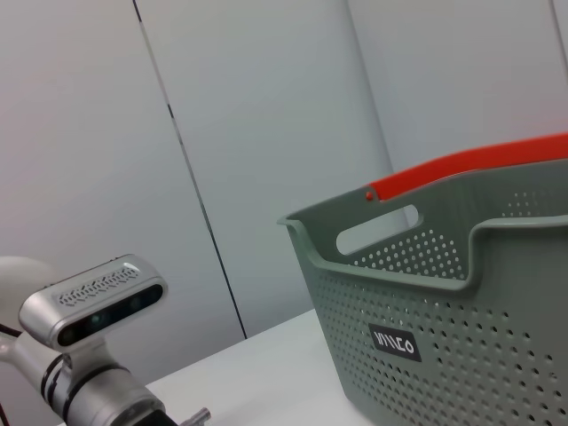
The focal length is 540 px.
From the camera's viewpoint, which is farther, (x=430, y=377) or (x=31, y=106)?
(x=31, y=106)

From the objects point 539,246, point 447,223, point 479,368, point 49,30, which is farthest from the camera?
point 49,30

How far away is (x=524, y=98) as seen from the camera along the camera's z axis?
0.601m

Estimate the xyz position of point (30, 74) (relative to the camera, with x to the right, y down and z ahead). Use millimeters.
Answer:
(-374, -201, 784)

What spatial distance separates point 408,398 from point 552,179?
27.6cm

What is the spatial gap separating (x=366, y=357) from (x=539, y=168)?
0.876ft

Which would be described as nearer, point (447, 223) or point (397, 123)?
point (447, 223)

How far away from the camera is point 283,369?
2.082ft

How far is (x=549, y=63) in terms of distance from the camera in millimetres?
554

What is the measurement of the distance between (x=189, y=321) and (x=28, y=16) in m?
0.514

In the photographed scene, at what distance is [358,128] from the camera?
3.008 ft

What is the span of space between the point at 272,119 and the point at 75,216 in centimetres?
34.1

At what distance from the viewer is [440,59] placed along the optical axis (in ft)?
2.351

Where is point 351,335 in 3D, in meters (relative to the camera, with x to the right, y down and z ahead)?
(0.050, 0.099, 0.437)

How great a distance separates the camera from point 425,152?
2.662ft

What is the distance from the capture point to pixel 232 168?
0.871 metres

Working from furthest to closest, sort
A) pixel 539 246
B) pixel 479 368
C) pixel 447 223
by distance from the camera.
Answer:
pixel 447 223 → pixel 479 368 → pixel 539 246

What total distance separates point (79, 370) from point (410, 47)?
0.602 meters

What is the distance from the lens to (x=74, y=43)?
79.5 cm

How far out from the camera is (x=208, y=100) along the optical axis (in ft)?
2.791

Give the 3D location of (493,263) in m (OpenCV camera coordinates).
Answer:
(0.102, 0.024, 0.270)

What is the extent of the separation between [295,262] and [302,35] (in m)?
0.375
